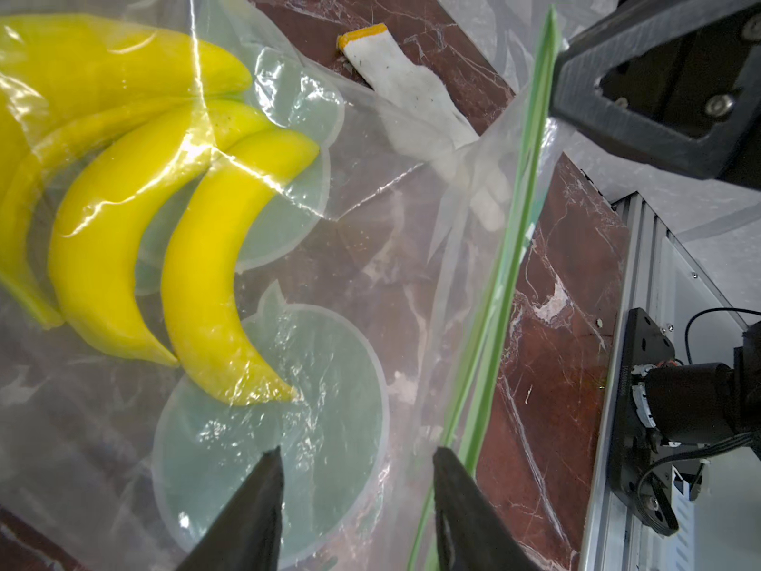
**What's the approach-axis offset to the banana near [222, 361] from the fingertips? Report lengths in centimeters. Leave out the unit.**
5.6

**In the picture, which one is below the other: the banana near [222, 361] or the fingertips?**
the fingertips

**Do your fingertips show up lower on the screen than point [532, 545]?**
no

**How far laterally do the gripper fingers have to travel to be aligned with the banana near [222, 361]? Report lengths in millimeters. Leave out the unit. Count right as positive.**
-64

